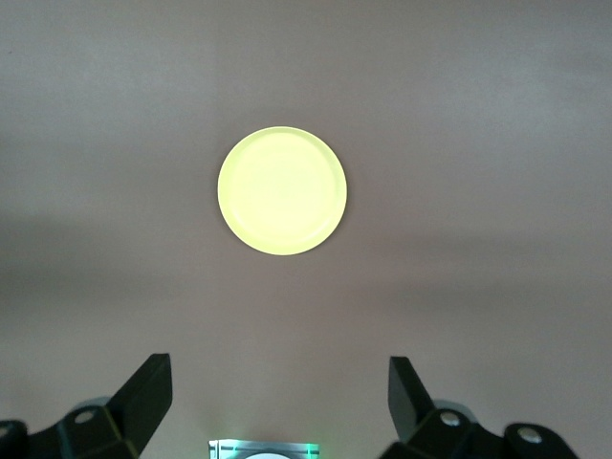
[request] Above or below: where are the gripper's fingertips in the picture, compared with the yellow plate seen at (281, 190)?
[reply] below
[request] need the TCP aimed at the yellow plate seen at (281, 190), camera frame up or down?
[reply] up
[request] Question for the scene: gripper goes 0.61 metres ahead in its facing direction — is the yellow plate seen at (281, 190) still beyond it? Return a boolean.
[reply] false
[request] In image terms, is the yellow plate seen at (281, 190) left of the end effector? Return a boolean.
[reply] true
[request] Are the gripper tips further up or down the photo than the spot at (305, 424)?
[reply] up
